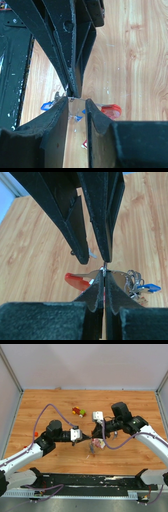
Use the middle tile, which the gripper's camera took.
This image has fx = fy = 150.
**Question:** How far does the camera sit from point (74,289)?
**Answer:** Roughly 40.4cm

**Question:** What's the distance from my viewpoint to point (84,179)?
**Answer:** Roughly 9.2cm

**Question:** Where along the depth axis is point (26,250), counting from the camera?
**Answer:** Roughly 56.1cm

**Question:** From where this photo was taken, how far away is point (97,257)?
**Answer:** Roughly 42.8cm

